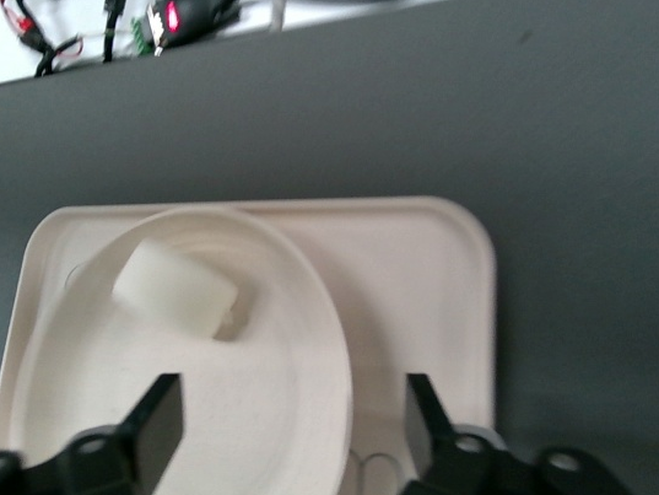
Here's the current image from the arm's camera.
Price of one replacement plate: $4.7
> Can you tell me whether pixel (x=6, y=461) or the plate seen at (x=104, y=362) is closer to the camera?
The closer one is pixel (x=6, y=461).
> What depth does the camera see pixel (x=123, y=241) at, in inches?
About 11.7 inches.
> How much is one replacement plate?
$4.7
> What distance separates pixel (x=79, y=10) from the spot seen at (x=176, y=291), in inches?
~11.1 inches
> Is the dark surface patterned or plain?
It looks plain, with no obvious printed pattern.
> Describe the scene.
A pale round plate holding a small white block rests on a rectangular tray with rounded corners. The tray sits on a dark grey surface, with two gripper fingers at the bottom of the view. Some cables and a small device with a glowing light are visible at the top left.
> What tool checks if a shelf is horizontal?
A spirit level
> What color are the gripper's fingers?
Black
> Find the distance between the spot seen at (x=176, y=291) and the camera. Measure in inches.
Maybe 11.0 inches.
